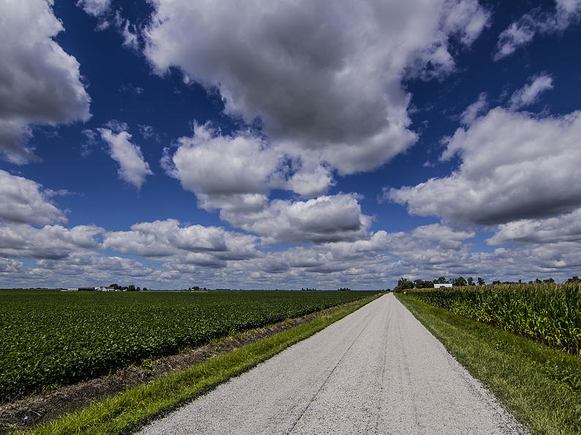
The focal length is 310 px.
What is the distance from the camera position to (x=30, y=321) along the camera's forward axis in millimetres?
17284

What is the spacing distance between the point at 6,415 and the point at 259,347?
778 centimetres

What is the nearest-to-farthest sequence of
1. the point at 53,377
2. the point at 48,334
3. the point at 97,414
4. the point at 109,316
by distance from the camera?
the point at 97,414 < the point at 53,377 < the point at 48,334 < the point at 109,316

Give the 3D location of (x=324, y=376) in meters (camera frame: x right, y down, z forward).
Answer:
(0.90, 4.32, 8.40)

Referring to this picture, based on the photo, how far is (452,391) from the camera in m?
7.30

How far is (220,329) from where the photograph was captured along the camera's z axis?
646 inches

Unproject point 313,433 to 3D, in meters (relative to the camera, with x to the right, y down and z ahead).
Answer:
(0.35, 3.49, 5.00)

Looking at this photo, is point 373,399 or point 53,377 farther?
point 53,377

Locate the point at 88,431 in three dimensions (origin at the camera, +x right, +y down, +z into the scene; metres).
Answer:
(-3.39, 3.60, 5.01)

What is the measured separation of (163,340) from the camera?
12083 millimetres

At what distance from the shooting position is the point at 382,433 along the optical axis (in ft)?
16.6

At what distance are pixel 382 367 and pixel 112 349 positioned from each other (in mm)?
8613

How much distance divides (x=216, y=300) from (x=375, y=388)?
1909 inches

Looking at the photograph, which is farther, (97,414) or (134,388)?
(134,388)

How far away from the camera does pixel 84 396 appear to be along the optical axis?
766cm

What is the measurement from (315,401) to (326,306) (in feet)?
129

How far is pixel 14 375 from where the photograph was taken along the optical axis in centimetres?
727

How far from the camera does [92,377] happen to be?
29.2ft

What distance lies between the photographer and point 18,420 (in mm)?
6174

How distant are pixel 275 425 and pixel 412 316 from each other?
2727 cm

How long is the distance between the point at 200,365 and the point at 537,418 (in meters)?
8.39

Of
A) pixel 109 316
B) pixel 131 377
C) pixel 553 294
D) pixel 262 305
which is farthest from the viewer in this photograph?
pixel 262 305

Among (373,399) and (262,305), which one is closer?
(373,399)
